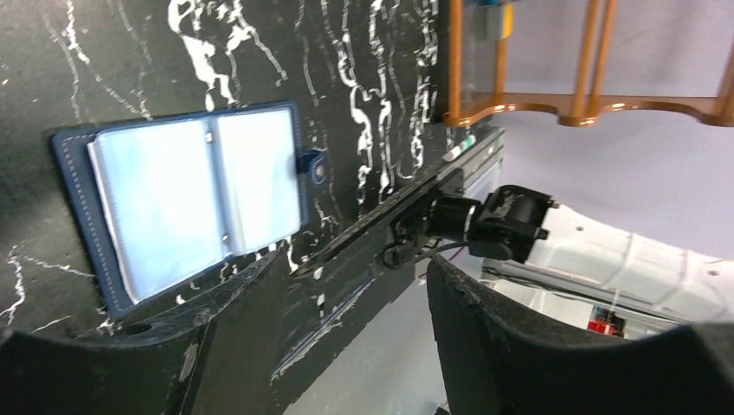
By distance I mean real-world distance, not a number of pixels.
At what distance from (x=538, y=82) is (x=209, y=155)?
55.2cm

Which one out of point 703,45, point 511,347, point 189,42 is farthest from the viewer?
point 703,45

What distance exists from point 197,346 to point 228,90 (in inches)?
8.33

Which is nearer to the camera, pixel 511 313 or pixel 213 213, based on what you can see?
pixel 511 313

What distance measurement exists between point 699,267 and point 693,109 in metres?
0.189

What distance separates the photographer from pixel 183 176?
221 mm

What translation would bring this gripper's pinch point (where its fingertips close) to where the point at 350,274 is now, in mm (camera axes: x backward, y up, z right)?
(-257, -51, -8)

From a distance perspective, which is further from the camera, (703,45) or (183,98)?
(703,45)

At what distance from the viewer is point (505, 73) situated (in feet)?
1.972

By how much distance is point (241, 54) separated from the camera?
0.807 ft

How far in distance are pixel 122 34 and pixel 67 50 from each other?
2.7cm

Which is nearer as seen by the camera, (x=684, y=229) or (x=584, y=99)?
(x=584, y=99)

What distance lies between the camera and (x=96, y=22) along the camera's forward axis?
0.180 meters

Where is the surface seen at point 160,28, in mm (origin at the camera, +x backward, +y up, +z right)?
(-203, 100, -110)

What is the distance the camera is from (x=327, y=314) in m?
0.386

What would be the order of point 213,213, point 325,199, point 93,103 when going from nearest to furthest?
point 93,103 < point 213,213 < point 325,199

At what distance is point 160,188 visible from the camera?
21.2 centimetres

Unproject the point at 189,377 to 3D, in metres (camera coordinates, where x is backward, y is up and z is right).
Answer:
(-0.065, -0.029, -0.030)

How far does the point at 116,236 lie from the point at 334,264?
21.4cm

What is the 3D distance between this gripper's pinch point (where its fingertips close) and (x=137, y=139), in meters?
0.137

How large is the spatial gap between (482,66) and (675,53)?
0.256 meters

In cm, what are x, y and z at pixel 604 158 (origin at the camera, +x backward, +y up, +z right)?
(-62.2, 8.8, 41.0)

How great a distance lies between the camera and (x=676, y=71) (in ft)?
1.678

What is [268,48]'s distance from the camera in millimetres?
262

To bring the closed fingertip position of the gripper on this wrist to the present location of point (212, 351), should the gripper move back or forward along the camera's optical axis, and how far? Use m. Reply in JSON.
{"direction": "back", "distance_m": 0.074}

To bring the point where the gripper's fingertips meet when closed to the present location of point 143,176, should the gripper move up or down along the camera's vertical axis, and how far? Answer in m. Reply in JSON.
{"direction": "up", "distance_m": 0.036}

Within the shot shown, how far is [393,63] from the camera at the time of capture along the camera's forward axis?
15.26 inches
